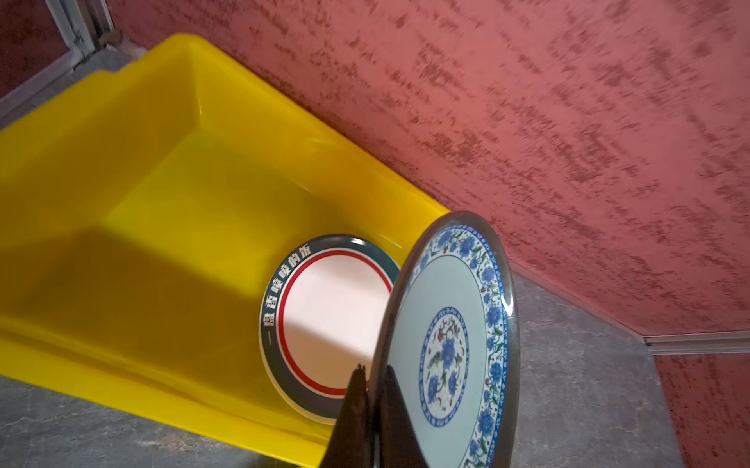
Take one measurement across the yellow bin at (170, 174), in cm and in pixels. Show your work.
Physical span ~ 24.3 cm
Edge pixels: (105, 404), (267, 84)
Span in pixels = sqrt((267 - 105)**2 + (404 - 84)**2) = 359 px
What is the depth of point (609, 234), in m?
0.401
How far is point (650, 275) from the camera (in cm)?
45.7
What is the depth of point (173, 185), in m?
0.266
